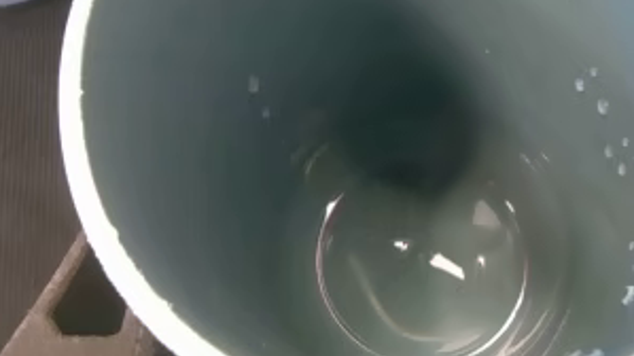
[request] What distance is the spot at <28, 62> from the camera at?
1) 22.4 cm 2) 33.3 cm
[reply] 1
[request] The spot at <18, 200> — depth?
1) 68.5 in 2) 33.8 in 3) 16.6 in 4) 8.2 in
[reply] 4
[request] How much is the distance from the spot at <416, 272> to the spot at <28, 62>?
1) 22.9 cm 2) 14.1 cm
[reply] 2
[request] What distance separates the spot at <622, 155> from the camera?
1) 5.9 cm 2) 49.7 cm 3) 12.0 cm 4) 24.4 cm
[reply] 3
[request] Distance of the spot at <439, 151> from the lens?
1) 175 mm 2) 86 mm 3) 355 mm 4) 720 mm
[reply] 1
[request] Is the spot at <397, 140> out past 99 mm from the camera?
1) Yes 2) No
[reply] 1
